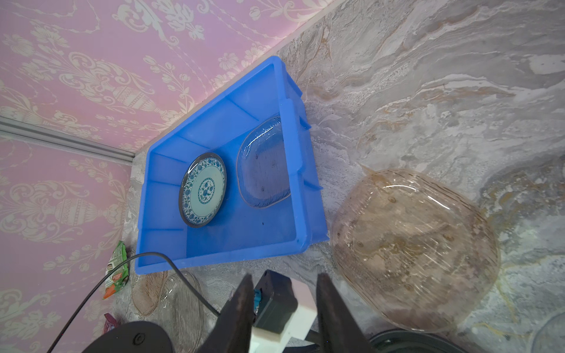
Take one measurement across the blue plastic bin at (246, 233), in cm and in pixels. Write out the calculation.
Physical span ≈ 24.1 cm
Opposite edges: (212, 99), (234, 261)
Span in pixels = sqrt((234 - 212)^2 + (261 - 99)^2) = 163 px
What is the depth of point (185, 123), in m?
0.372
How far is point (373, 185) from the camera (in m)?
0.258
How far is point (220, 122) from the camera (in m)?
0.374
